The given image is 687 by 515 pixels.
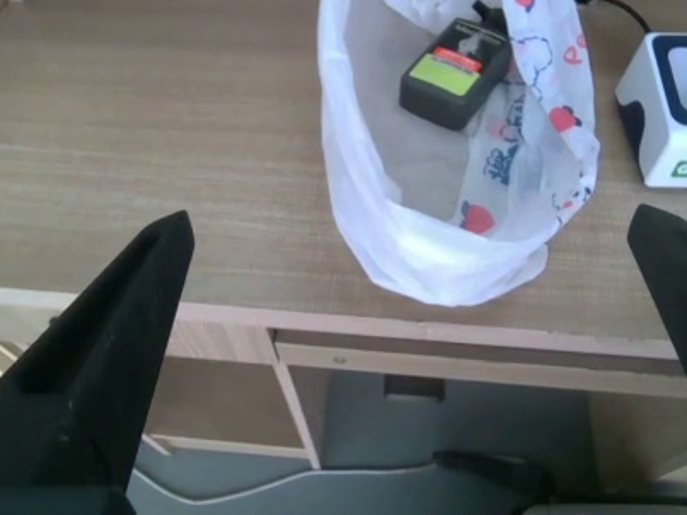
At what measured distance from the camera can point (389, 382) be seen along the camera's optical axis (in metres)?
1.101

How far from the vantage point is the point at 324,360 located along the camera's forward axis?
51.2 cm

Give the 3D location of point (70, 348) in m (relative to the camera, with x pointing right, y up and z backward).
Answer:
(-0.043, -0.015, -0.091)

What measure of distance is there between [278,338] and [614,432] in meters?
0.741

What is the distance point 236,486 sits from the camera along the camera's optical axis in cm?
101.5

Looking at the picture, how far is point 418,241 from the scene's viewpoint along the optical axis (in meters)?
0.321

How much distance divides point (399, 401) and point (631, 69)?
2.546ft

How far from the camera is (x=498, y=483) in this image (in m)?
1.013

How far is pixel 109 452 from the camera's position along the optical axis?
9.1cm

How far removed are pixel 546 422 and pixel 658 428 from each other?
0.267 metres

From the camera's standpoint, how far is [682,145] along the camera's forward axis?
412 mm

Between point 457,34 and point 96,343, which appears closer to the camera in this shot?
point 96,343

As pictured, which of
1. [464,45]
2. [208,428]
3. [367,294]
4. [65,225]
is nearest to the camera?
[367,294]

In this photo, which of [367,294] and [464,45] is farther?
[464,45]

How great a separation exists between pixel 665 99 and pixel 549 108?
0.083 m

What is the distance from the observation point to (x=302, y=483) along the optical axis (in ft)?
3.338

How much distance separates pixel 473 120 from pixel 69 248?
34.2 centimetres

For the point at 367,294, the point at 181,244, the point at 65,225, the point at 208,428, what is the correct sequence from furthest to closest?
1. the point at 208,428
2. the point at 65,225
3. the point at 367,294
4. the point at 181,244

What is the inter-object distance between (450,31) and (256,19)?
0.203 m

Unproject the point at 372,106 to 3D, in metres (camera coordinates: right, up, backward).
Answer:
(0.026, 0.132, -0.495)

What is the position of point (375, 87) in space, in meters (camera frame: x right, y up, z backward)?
(0.030, 0.151, -0.506)

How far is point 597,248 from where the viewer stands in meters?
0.421

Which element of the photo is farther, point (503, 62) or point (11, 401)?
point (503, 62)
